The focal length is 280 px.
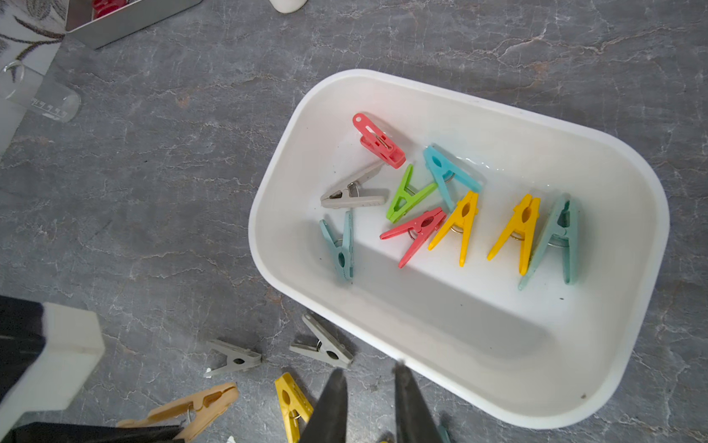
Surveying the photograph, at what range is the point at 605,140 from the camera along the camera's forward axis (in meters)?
0.160

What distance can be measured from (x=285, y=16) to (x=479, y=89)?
0.782 feet

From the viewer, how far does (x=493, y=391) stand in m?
0.165

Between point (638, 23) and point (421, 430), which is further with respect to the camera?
point (638, 23)

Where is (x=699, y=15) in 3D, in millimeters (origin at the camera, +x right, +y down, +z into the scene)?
(272, -151, 215)

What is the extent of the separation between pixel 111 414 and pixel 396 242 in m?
0.337

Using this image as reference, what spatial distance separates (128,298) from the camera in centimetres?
32.4

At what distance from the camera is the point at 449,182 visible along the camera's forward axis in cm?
23.9

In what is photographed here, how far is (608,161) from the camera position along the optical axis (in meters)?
0.165

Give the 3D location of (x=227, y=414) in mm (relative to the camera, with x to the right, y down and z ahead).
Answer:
(-115, 165, 265)

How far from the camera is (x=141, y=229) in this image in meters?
0.340

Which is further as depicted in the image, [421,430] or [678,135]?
[678,135]

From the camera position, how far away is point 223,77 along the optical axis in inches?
13.74

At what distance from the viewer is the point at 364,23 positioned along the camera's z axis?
12.02 inches

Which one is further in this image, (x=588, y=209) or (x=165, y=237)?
(x=165, y=237)

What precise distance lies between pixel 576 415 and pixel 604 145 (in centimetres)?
13.8

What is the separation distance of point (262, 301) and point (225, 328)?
4.6 cm
